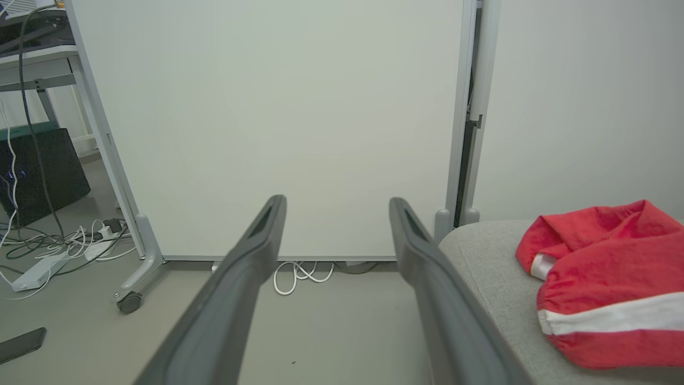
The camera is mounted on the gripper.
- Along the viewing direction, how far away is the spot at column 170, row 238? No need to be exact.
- approximately 0.88 m
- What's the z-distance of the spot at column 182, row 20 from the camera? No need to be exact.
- approximately 0.61 m
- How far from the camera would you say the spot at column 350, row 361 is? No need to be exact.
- approximately 0.61 m
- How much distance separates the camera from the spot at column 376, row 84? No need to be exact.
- approximately 0.63 m
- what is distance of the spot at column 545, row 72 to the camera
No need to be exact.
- approximately 0.59 m
